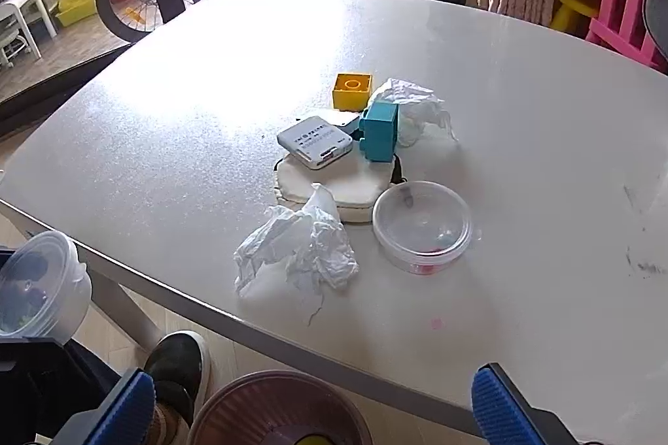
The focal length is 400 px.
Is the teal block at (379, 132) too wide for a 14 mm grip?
Yes

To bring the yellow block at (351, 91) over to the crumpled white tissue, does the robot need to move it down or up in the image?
down

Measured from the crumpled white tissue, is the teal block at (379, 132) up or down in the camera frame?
up

